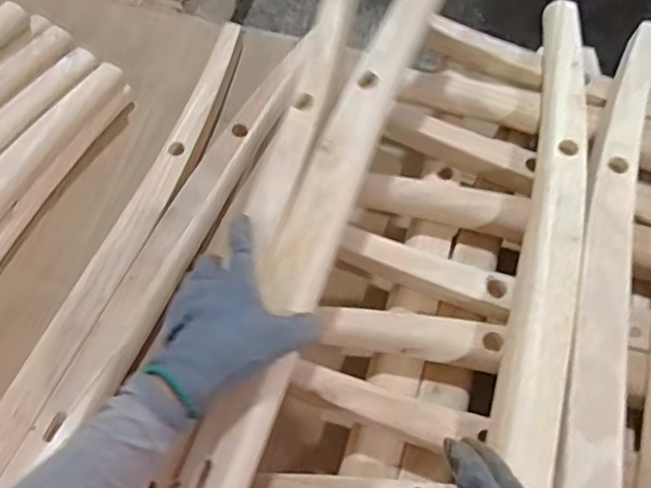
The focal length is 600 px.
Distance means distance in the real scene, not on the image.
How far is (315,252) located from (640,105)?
1.212 feet

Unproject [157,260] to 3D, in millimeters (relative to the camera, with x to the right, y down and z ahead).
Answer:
(-170, 16, 584)

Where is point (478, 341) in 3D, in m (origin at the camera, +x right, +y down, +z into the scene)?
(0.128, 0.083, 0.538)

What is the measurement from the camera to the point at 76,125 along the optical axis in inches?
24.88

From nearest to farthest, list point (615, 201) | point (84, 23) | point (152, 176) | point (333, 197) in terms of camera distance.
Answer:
point (333, 197) < point (615, 201) < point (152, 176) < point (84, 23)

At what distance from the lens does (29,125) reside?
0.612 m

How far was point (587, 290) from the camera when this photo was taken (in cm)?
52.8

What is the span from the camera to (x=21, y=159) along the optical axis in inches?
23.18

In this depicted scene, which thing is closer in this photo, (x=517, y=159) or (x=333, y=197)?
(x=333, y=197)

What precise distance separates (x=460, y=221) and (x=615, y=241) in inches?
5.15

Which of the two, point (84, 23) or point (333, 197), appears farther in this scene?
point (84, 23)

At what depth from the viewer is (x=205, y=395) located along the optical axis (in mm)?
391

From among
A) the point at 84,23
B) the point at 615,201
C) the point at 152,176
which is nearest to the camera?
the point at 615,201

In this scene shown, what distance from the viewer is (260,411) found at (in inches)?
16.83

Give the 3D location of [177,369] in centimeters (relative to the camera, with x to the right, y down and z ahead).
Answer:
(-10.1, 8.4, 39.2)

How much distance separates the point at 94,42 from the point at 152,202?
0.263 metres

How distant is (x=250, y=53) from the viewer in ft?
2.463

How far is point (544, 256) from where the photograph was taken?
53.9 cm

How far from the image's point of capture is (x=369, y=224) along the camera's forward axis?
65.3cm

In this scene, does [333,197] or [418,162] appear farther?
[418,162]

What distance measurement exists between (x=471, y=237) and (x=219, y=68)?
13.42 inches

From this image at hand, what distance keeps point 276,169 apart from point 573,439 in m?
0.311

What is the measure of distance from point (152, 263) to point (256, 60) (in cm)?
31.1
